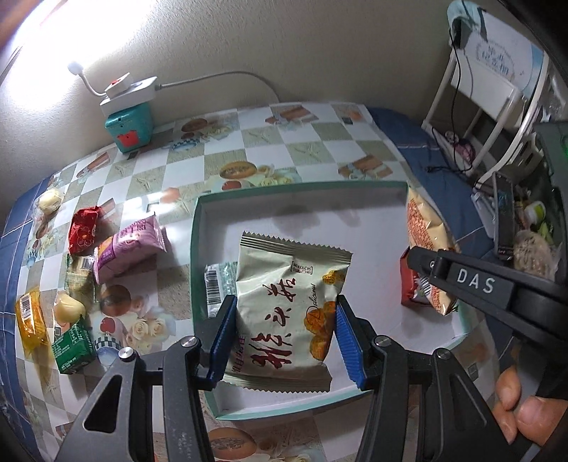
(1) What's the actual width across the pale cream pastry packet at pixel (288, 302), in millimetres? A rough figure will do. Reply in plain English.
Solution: I'd estimate 49 mm.
